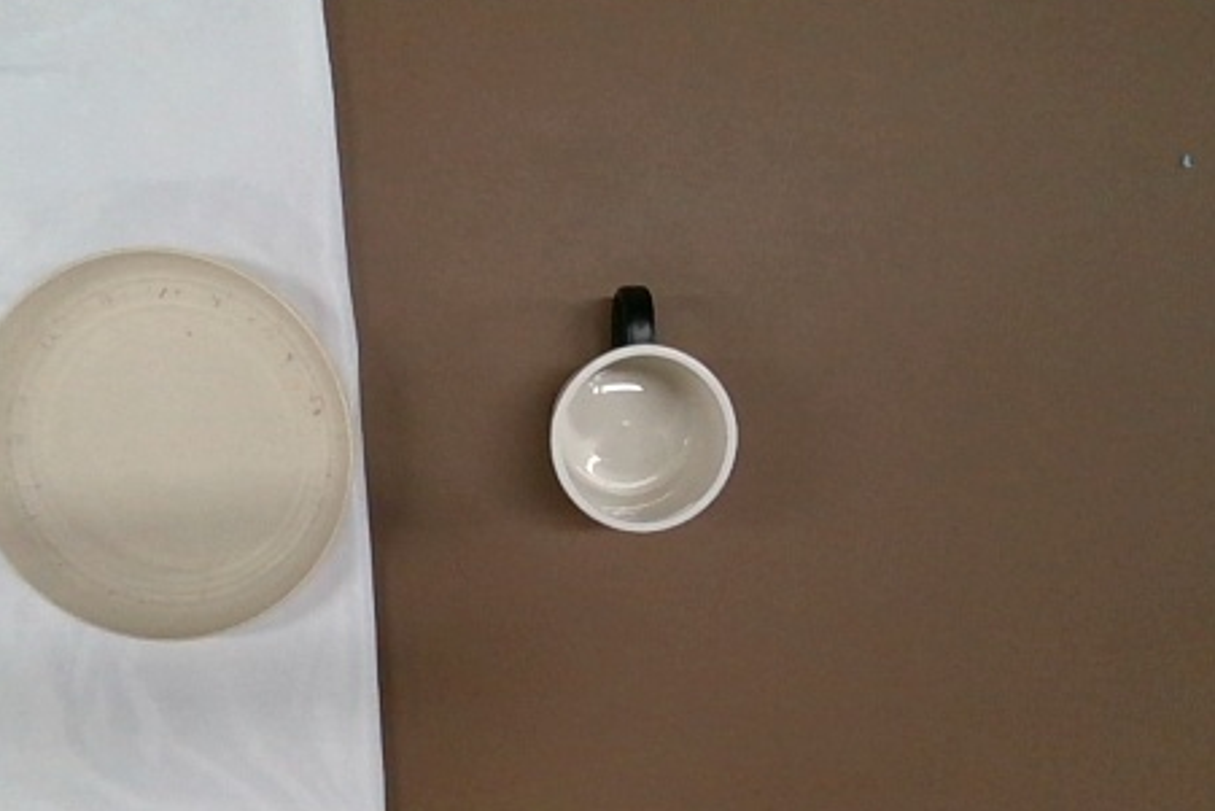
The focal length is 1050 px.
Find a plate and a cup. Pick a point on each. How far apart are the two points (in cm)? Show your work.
Plate: pixel (157, 427), depth ≈ 61.2 cm
Cup: pixel (642, 427), depth ≈ 61.5 cm
Gap in the image plane ≈ 28.5 cm
Depth gap = 61.5 − 61.2 = 0.3 cm
Distance = √(gap in the image plane² + depth gap²) = √(28.5² + 0.3²) = 28.5 cm
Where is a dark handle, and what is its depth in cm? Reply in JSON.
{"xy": [629, 316], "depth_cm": 57.5}
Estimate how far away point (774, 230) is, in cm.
59.7
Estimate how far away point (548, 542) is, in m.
0.63
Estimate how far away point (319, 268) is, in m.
0.60
